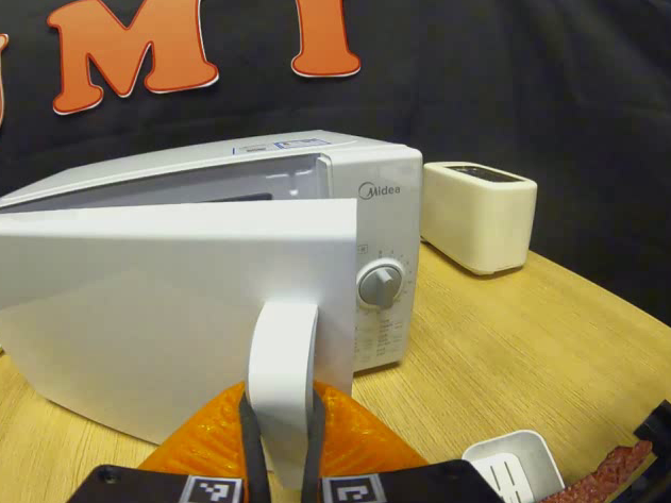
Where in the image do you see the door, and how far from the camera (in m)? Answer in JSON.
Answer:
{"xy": [147, 303], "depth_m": 0.146}

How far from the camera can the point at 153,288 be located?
0.142 meters

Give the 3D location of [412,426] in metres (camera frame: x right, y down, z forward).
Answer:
(0.084, 0.198, 0.294)

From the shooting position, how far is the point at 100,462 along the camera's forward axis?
8.49 inches

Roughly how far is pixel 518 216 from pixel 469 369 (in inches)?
11.66

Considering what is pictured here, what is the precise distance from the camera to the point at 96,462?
0.702ft

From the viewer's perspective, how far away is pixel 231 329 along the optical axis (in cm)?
15.0

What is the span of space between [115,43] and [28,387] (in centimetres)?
77.4

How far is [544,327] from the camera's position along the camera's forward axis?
0.412 m

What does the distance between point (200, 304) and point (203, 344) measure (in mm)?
29

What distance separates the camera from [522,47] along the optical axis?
2.545ft

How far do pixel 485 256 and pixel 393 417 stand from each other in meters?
0.335

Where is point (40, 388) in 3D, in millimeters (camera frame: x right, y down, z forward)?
(-295, 174, 227)

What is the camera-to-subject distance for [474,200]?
49.9cm

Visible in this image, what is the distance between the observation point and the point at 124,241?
5.11 inches

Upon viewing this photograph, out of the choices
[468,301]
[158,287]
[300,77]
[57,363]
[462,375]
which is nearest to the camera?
[158,287]

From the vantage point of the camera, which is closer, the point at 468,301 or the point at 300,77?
the point at 468,301

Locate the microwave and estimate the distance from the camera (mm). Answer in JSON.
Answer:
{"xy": [339, 175], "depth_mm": 248}

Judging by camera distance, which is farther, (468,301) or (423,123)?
(423,123)
